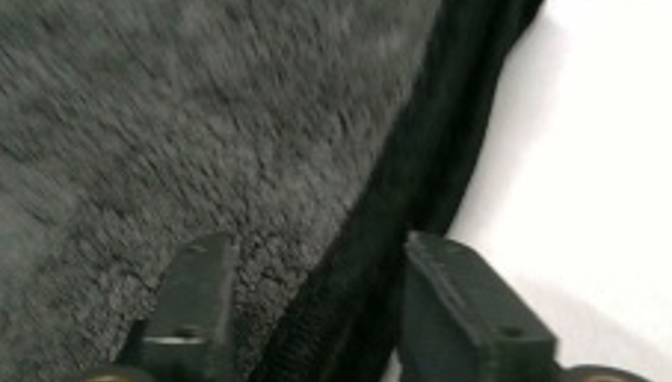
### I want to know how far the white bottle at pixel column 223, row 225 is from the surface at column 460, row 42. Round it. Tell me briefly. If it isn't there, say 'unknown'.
unknown

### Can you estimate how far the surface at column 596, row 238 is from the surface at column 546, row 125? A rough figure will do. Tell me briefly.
The distance is about 30 mm.

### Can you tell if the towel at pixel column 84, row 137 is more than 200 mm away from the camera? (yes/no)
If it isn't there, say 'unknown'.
no

